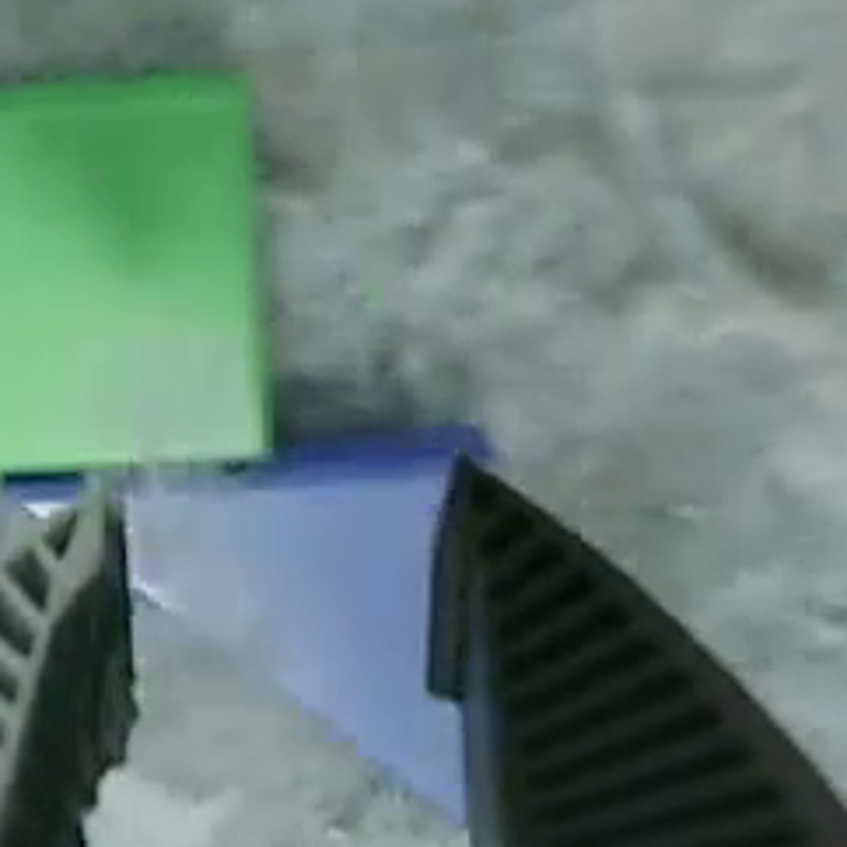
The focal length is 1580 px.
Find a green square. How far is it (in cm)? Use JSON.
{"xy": [57, 232], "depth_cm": 14.2}
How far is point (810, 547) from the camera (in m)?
0.172
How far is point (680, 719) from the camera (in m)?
0.099
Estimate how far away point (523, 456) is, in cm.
16.6
